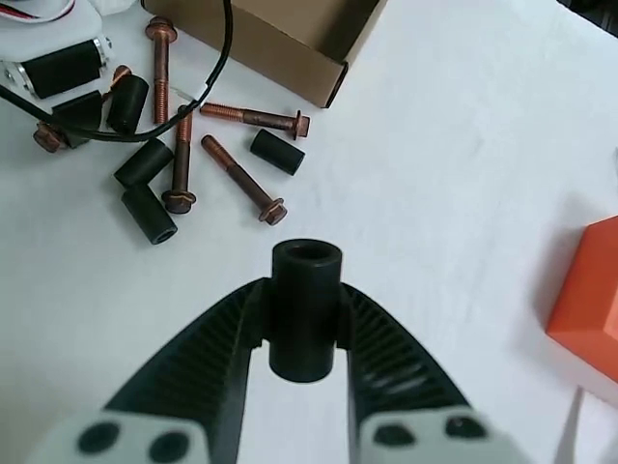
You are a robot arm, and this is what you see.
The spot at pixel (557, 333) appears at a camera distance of 30.8 centimetres.
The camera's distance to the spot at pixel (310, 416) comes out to 26.4 centimetres.
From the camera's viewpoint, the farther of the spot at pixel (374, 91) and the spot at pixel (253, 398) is the spot at pixel (374, 91).
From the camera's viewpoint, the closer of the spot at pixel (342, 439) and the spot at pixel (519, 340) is the spot at pixel (342, 439).
